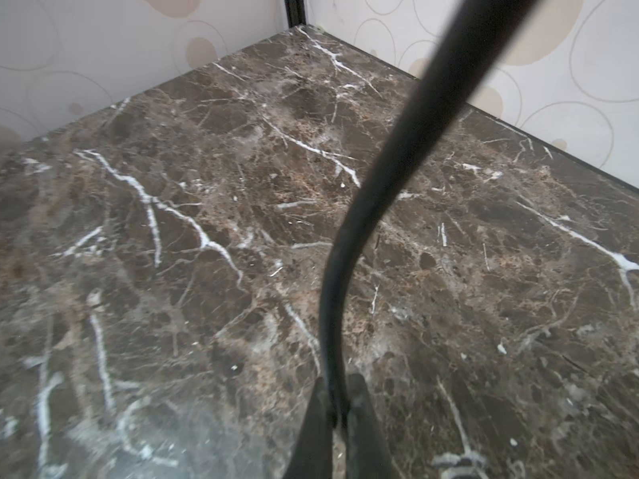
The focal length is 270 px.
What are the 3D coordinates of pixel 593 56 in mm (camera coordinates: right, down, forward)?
(299, -186, 268)

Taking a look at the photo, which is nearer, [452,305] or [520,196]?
[452,305]

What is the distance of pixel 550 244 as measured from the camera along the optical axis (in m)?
0.24

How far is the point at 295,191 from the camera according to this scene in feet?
1.00

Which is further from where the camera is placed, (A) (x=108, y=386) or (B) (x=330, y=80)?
(B) (x=330, y=80)

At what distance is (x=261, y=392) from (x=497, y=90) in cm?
44.9

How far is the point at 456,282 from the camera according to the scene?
0.23m

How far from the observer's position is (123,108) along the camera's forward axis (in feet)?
1.38

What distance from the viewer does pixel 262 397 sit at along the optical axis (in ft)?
0.66

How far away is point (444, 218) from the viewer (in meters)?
0.27

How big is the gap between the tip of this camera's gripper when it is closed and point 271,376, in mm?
131

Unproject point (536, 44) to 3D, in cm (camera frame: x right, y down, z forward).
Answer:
(26.1, -21.9, 30.1)

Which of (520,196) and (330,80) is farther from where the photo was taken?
(330,80)

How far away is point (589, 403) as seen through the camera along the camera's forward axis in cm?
17.6

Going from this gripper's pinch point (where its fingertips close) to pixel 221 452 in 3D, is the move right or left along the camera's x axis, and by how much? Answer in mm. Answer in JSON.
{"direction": "left", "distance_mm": 74}

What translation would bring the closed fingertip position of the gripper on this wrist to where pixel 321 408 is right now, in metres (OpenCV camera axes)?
(-0.007, -0.005, -0.017)

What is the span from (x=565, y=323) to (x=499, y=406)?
89 mm

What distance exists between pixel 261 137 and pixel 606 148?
42.7cm

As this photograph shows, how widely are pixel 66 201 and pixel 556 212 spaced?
1.763ft

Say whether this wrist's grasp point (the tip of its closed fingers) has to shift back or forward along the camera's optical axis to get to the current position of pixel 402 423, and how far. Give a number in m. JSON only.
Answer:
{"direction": "forward", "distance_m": 0.089}

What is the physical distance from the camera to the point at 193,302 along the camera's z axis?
0.810ft

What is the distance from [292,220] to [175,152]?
194mm

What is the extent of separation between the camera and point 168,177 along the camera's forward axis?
33.4 cm

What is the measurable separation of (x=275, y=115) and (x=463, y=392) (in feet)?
1.22

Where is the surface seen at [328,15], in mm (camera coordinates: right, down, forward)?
(19, -412, 525)

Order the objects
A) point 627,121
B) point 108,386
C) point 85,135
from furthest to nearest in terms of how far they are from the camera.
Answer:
point 85,135, point 627,121, point 108,386

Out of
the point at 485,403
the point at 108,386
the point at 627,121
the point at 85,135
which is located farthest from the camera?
the point at 85,135
